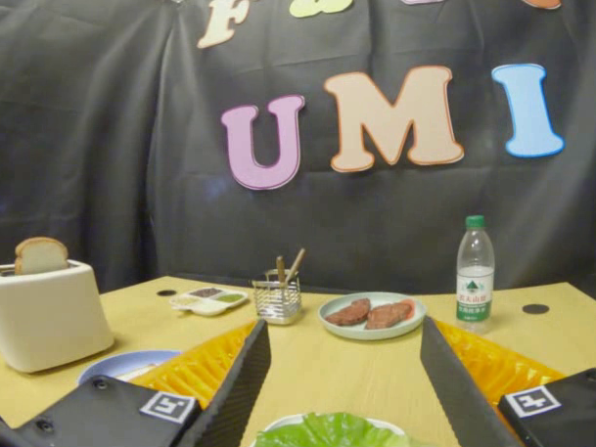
depth of point (281,237)
A: 1049 mm B: 1819 mm C: 605 mm D: 3154 mm
-> A
how far away is point (464,298) from the camera in this shot
A: 113 mm B: 230 mm C: 55 mm D: 470 mm
-> D
Find the distance between point (517,284) and the camera.
A: 704 mm B: 1178 mm
-> A
Along the viewing direction, how far away is point (83,265)?
A: 233 mm B: 465 mm C: 926 mm D: 117 mm
-> B
